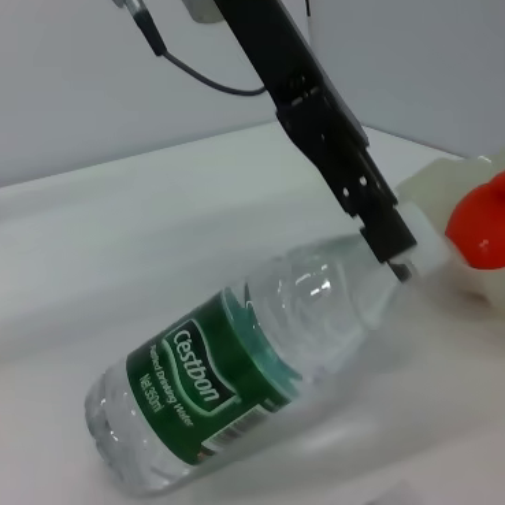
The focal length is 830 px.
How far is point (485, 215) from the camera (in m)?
0.52
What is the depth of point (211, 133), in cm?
101.0
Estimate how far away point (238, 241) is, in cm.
67.5
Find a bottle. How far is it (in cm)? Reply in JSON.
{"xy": [278, 333], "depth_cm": 36.0}
